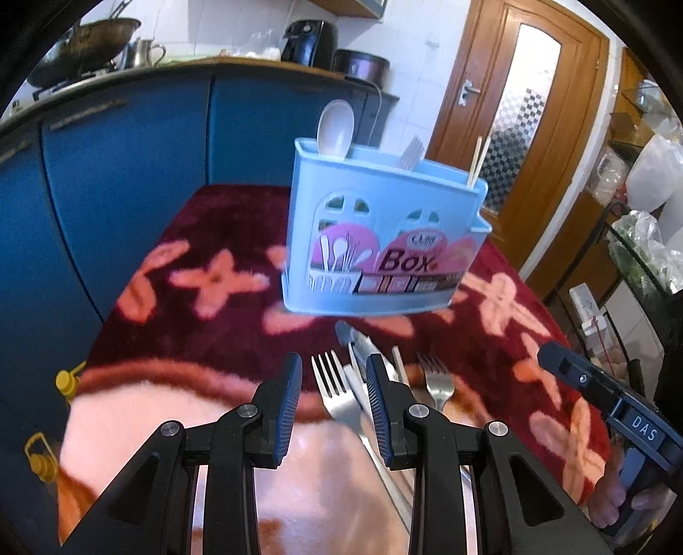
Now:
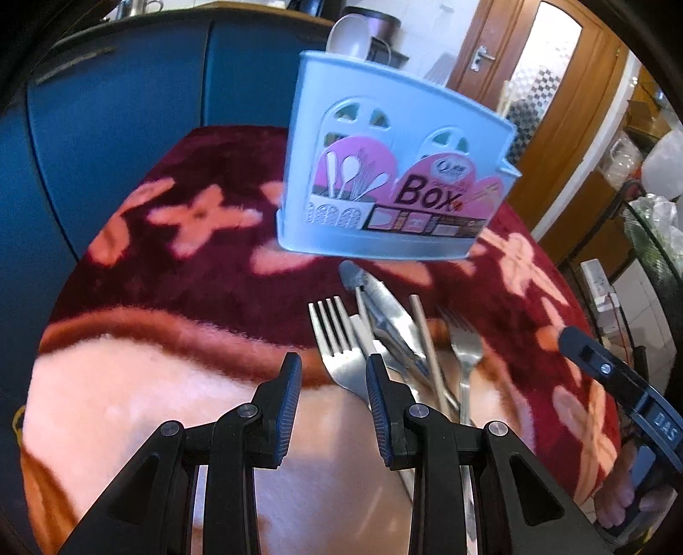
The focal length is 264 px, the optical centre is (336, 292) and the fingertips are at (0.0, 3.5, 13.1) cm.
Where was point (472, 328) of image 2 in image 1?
[446, 370]
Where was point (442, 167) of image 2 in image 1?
[416, 240]
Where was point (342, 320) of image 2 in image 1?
[337, 369]
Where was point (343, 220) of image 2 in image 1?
[337, 287]
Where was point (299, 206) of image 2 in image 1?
[301, 277]
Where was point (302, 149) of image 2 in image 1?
[300, 231]
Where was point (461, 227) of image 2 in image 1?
[439, 282]
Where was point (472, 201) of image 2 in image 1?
[447, 260]
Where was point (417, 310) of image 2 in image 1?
[397, 359]
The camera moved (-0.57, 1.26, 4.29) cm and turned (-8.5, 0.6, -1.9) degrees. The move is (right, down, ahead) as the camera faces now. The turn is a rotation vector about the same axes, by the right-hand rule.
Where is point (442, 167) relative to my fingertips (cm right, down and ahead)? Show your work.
In image 1: (416, 240)
Lens distortion: too large to triangulate
Estimated depth ≈ 14.9 cm
Right of the camera ≈ 7.0 cm
Down from the camera ≈ -8.1 cm
Offset = (right, down, depth) - fingertips = (7.0, -8.1, 14.9) - (0.0, 3.5, 13.1) = (7.0, -11.6, 1.8) cm
Between the fingers? no
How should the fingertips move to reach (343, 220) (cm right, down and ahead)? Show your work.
In image 1: (337, 287)
Lens distortion: too large to triangulate
Estimated depth ≈ 17.8 cm
Right of the camera = (x - centre x) * depth / focal length = (343 - 336) * 17.8 / 264 = 0.5 cm
Down from the camera = (y - centre y) * depth / focal length = (220 - 292) * 17.8 / 264 = -4.9 cm
Offset = (right, down, depth) - fingertips = (0.5, -4.9, 17.8) - (0.0, 3.5, 13.1) = (0.5, -8.4, 4.7) cm
Between the fingers? no
